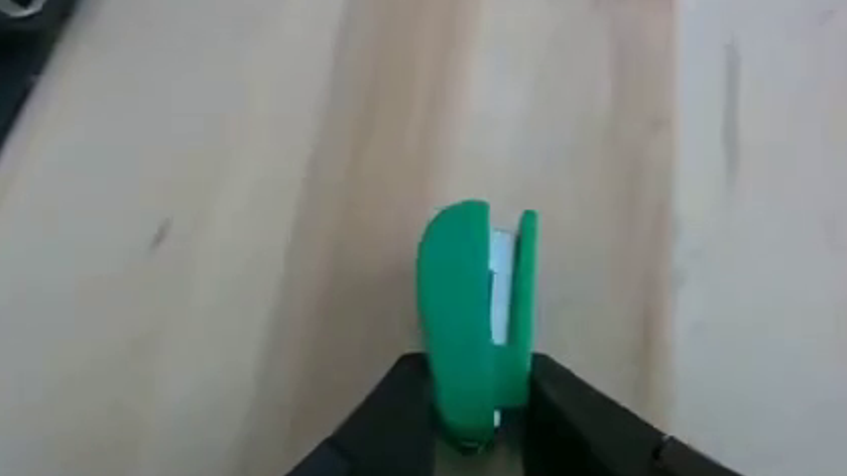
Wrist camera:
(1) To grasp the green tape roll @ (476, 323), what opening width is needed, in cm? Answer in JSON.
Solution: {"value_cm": 1.7}
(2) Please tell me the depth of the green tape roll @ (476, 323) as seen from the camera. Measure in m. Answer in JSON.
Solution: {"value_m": 0.099}
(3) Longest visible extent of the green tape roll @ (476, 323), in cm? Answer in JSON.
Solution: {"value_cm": 3.9}
